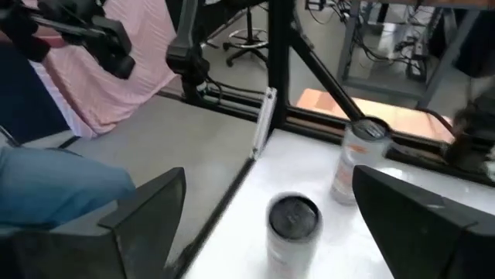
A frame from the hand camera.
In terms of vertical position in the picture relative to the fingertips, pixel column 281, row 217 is further down.
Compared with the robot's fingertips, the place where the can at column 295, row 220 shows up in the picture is lower.
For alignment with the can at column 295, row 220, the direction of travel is right.
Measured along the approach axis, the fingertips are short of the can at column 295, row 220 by 0.119m.
